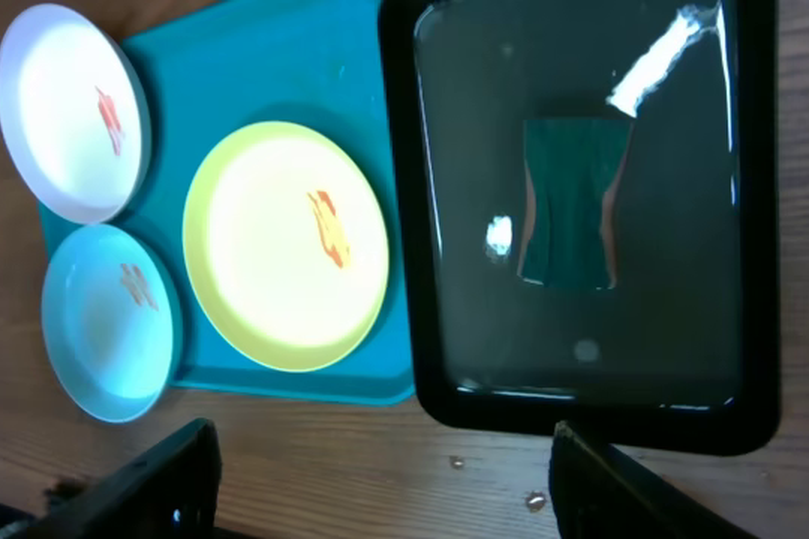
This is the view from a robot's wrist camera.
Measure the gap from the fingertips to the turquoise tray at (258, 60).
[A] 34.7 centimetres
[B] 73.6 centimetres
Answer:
A
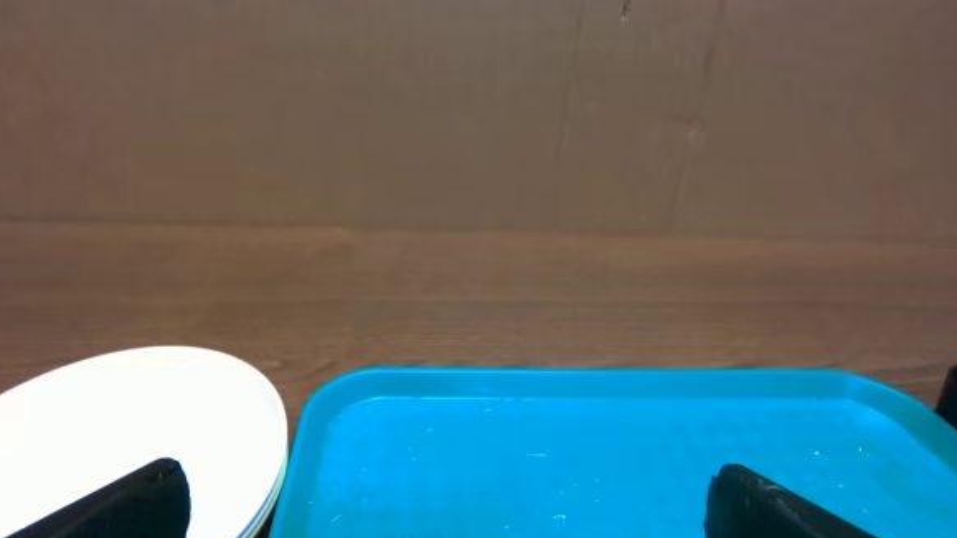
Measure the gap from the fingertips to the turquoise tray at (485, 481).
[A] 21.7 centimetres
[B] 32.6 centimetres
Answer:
A
